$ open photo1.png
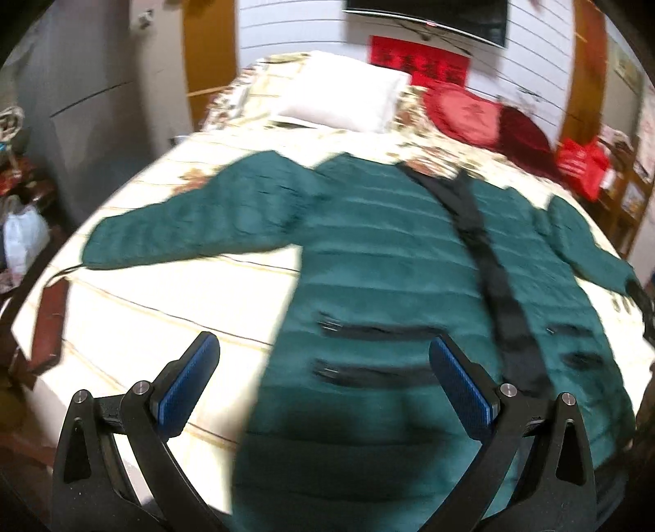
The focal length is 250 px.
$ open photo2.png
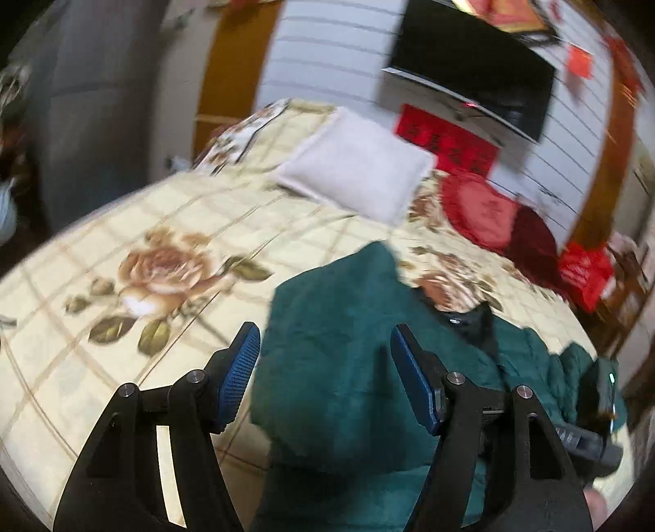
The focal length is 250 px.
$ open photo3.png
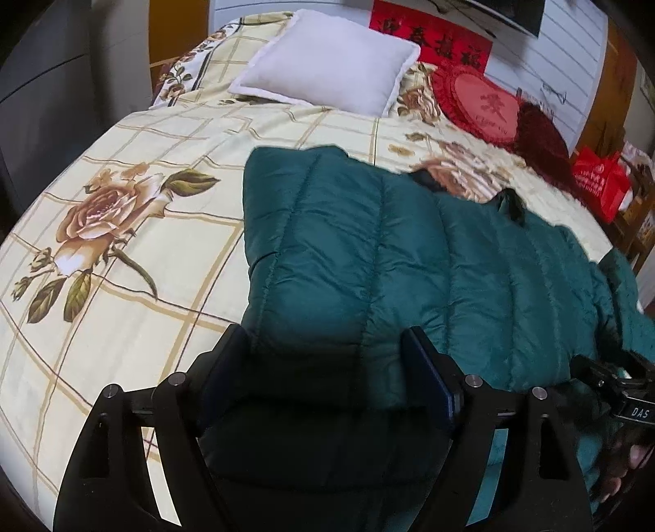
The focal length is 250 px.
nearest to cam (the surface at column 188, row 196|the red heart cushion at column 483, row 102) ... surface at column 188, row 196
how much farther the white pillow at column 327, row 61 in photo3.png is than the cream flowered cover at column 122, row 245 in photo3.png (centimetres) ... 27.3
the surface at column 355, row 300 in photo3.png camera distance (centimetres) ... 11.7
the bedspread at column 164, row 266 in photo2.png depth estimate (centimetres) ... 32.4
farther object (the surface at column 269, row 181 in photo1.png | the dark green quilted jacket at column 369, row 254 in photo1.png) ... surface at column 269, row 181 in photo1.png
